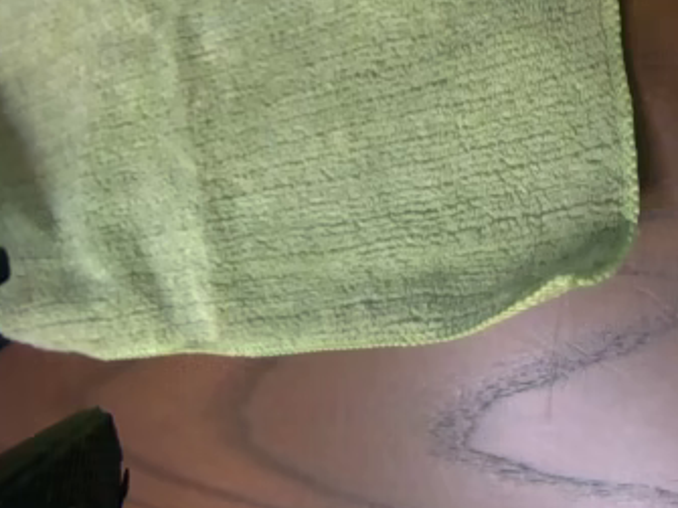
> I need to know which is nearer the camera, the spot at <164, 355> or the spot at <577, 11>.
the spot at <577, 11>
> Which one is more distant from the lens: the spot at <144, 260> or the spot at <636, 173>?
the spot at <144, 260>
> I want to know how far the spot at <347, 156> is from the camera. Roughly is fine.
approximately 213 mm
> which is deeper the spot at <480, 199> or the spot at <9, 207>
the spot at <9, 207>
